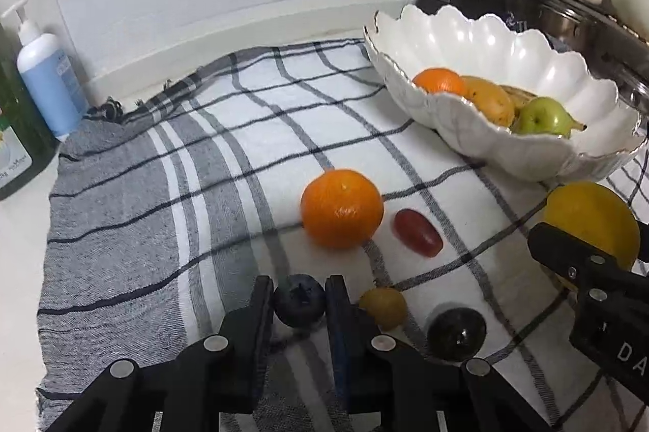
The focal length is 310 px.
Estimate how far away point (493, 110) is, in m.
0.204
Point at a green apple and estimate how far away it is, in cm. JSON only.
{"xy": [543, 113], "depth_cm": 18.0}
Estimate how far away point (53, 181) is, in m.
0.259
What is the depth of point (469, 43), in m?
0.301
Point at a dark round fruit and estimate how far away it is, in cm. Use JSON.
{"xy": [300, 297], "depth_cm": 11.5}
